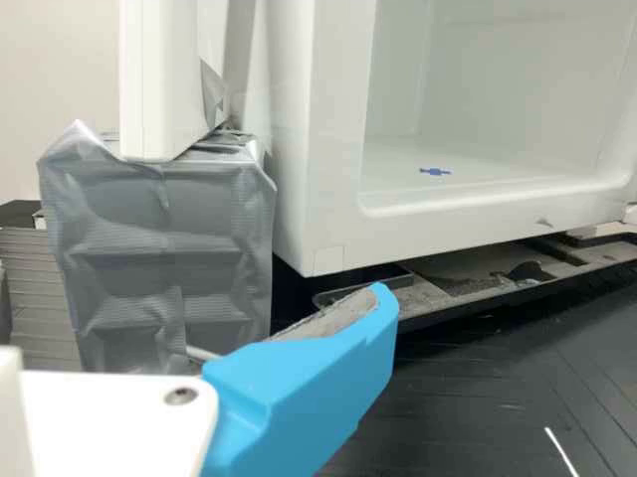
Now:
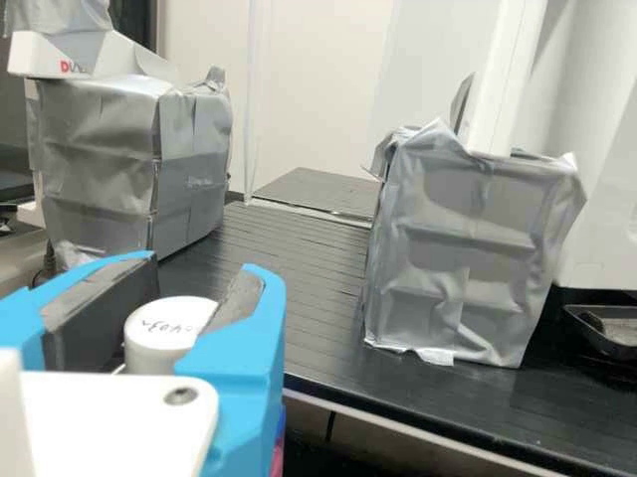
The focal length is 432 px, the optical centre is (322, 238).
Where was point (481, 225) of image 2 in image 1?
[174, 236]
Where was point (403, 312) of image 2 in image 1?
[119, 350]
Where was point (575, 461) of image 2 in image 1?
out of view
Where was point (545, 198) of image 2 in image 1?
[232, 196]
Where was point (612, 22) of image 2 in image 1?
out of view
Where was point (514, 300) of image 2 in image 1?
[239, 309]
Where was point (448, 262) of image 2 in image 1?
[152, 285]
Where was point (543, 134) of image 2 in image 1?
[268, 116]
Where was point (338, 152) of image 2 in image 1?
hidden
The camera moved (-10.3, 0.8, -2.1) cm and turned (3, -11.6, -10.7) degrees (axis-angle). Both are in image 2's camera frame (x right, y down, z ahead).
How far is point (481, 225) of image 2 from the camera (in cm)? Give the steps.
Match in image 1: (174, 236)
Lens distortion: small
Without the rotation = (174, 236) rotated by (-3, 11.6, 10.7) degrees = (267, 240)
Shift in x = 267 - 481 = -214 px
Pixels from centre = 267 - 322 = -55 px
Depth = (focal length * move right - pixels from centre * move ahead) / shift = (432 * (-10.3) - (-55) * (-2.1)) / (-214) = (-4449.6 - 115.5) / (-214) = -4565.1 / (-214) = 21.3 cm
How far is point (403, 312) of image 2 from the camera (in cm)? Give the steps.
Match in image 1: (119, 350)
Lens distortion: small
Without the rotation = (119, 350) rotated by (-3, 11.6, 10.7) degrees = (198, 336)
Shift in x = 198 - 403 = -205 px
Pixels from centre = 198 - 322 = -124 px
Depth = (focal length * move right - pixels from centre * move ahead) / shift = (432 * (-10.3) - (-124) * (-2.1)) / (-205) = (-4449.6 - 260.4) / (-205) = -4710 / (-205) = 23.0 cm
